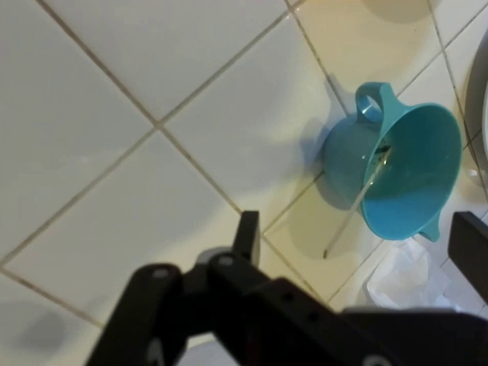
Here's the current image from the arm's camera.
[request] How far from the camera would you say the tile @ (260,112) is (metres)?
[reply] Its depth is about 0.246m.
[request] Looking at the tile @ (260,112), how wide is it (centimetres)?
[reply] I'd say 10.5cm.
